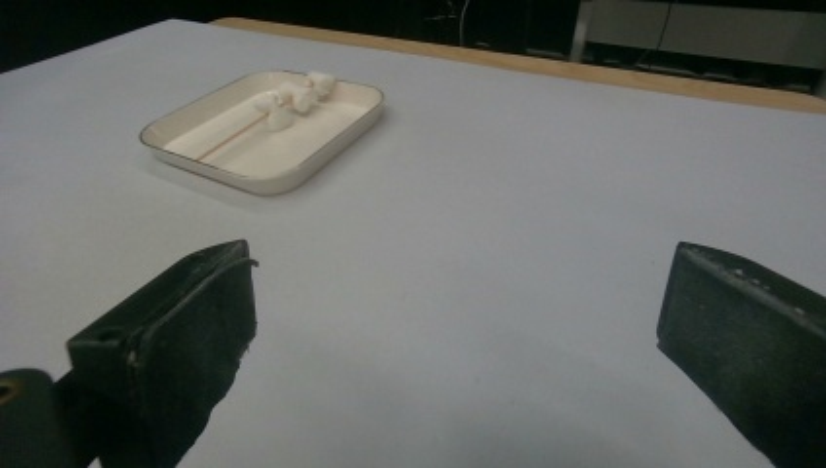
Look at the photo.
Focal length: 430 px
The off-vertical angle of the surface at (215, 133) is 89 deg.
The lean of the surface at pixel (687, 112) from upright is 90 deg.
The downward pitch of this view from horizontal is 42 deg.
